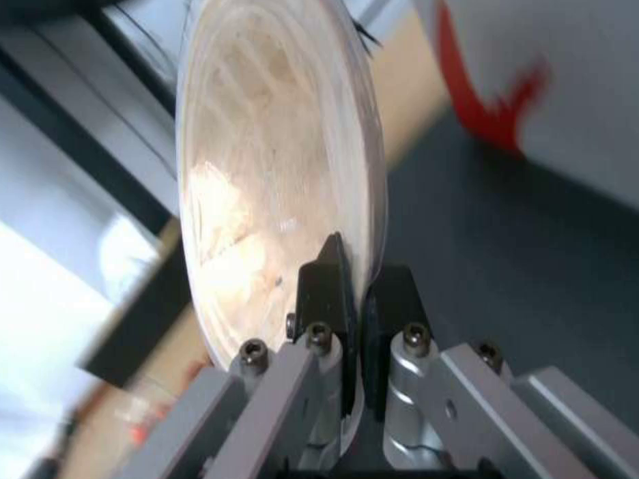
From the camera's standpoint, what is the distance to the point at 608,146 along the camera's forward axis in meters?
0.138

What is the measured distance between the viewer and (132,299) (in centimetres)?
51.1

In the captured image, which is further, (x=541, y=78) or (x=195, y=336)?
(x=195, y=336)

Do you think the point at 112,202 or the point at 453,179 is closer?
the point at 453,179

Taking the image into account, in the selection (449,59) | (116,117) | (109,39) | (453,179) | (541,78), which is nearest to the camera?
(541,78)

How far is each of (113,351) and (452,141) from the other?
537 mm

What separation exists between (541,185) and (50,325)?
2.321 ft

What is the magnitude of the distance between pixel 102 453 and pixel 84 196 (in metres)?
0.393

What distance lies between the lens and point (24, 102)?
1.903 ft

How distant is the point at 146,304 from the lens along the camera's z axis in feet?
1.662

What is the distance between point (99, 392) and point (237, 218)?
2.057 ft

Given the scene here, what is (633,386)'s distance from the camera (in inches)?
5.20

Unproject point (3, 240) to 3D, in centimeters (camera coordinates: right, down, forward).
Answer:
(-51.8, 0.1, 53.7)

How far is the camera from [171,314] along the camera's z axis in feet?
1.718

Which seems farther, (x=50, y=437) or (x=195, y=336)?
(x=50, y=437)

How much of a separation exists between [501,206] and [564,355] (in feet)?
0.289

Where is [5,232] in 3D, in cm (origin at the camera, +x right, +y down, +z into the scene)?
(-51.4, -0.9, 53.5)

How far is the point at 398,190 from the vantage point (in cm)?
31.2

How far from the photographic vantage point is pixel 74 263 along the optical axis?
1.983 ft

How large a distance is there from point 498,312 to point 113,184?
0.721 m

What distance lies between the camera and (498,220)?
0.710 feet

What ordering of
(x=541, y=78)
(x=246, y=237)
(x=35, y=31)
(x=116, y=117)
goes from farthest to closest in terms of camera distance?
(x=116, y=117) > (x=35, y=31) > (x=246, y=237) > (x=541, y=78)

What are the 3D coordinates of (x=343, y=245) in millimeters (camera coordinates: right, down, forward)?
(9, 2, 126)
